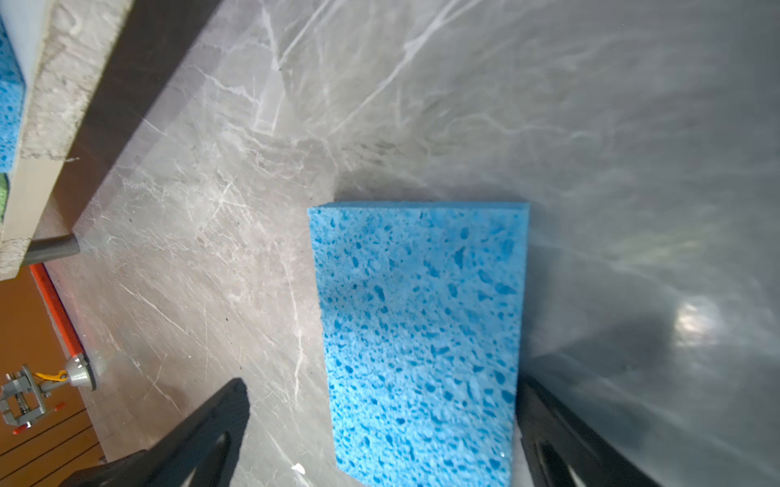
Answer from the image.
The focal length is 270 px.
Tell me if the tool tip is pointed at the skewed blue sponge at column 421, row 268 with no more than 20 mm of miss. no
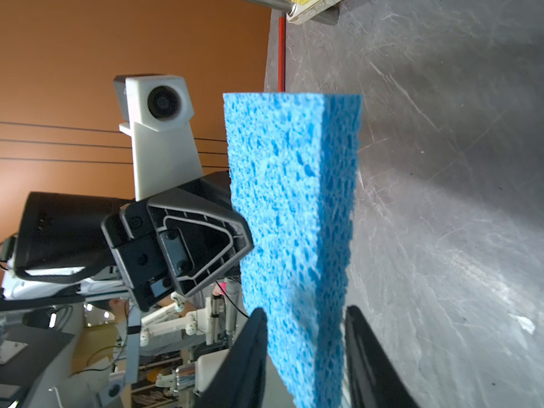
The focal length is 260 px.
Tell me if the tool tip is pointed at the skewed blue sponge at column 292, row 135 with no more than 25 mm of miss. no
